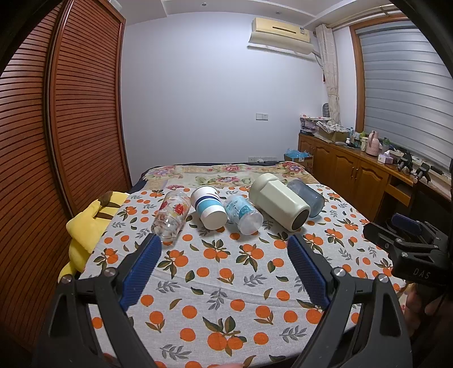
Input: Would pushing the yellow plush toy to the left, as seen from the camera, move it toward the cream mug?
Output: No.
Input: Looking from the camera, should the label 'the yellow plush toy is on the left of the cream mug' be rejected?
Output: No.
